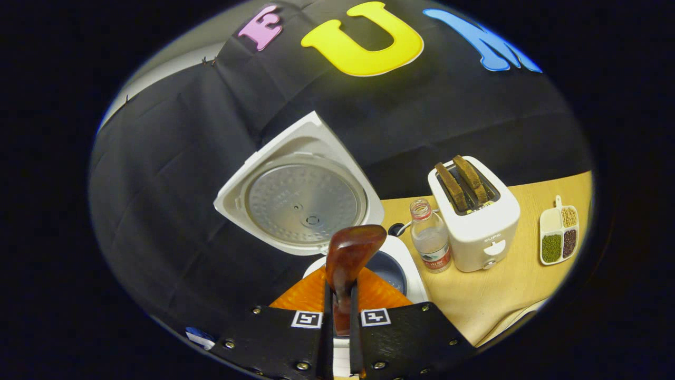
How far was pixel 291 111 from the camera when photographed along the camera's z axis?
21.64 inches

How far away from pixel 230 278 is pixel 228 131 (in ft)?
2.778

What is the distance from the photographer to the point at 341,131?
0.521 metres

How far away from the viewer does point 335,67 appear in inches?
14.68

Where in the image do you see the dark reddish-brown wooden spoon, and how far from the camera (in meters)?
(348, 253), 0.081 meters

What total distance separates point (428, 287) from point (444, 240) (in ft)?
0.519

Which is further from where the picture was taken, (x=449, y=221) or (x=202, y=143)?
(x=202, y=143)

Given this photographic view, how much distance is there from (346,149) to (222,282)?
3.061ft

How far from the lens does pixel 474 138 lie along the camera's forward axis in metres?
0.334

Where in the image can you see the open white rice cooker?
(406, 275)

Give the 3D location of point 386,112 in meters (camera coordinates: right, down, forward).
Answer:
(0.138, -0.261, 0.421)

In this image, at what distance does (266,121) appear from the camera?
0.645m

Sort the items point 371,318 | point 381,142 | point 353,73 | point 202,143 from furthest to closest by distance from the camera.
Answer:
1. point 202,143
2. point 381,142
3. point 353,73
4. point 371,318

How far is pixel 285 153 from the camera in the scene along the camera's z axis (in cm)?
20.2

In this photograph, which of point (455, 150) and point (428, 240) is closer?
point (428, 240)

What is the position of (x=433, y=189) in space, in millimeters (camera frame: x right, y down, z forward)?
(188, -8, 297)

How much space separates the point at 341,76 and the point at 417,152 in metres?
0.349

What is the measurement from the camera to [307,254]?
1.067ft

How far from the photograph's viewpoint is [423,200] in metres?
0.215
